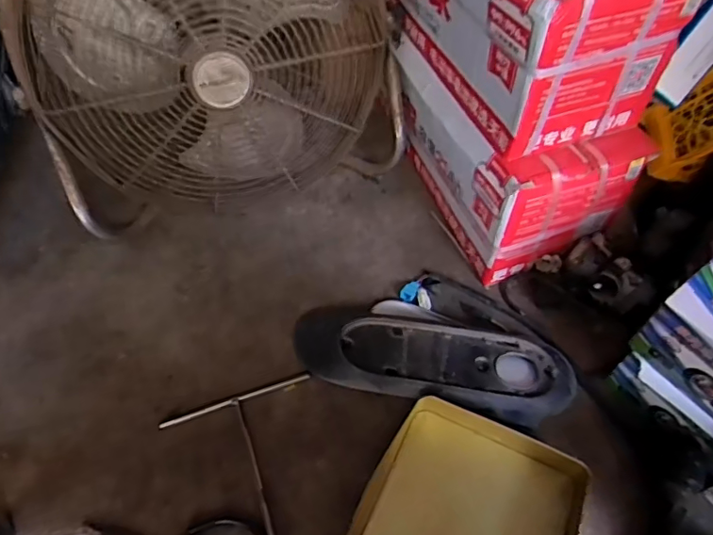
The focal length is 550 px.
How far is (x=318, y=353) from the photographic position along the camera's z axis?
74.0cm

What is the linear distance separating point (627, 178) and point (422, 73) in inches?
12.94

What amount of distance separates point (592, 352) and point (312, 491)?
457 mm

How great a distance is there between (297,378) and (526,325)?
0.337 metres

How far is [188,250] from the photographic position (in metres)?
0.879

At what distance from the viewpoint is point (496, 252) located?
0.769 m

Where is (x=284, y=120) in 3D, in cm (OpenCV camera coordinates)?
(-10.5, -21.5, 79.6)

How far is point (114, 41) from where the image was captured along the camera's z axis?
61.8 cm

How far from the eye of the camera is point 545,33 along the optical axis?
545 millimetres

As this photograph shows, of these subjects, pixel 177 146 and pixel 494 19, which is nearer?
pixel 494 19

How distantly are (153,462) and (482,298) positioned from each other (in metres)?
0.512

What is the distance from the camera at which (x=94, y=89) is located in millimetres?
649

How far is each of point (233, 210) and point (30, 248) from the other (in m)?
0.333

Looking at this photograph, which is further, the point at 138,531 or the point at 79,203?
the point at 79,203

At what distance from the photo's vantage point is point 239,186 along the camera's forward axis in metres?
0.815

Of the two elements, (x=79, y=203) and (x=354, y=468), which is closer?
(x=354, y=468)

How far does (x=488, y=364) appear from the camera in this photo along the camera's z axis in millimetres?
736

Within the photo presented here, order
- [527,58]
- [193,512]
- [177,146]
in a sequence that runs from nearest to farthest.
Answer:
[527,58], [193,512], [177,146]

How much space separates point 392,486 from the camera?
64.9cm

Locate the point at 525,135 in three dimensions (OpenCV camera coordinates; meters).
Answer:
(0.204, -0.160, 0.658)

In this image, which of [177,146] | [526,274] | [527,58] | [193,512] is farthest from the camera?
[526,274]

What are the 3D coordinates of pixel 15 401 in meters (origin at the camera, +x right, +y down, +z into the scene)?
(-0.459, 0.181, 0.735)

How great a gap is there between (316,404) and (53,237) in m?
0.521
